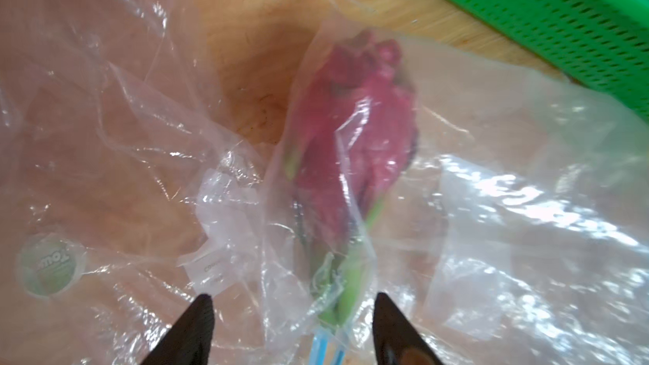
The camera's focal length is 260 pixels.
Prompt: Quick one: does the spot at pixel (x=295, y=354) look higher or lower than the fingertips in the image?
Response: In the image, the spot at pixel (x=295, y=354) appears lower than the fingertips.

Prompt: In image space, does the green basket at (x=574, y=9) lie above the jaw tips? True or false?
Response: True.

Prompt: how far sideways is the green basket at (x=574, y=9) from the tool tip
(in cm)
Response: Lining my fingers up with the green basket at (x=574, y=9) takes a sideways move of 20.2cm right.

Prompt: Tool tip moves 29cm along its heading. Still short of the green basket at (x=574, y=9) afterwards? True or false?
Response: false

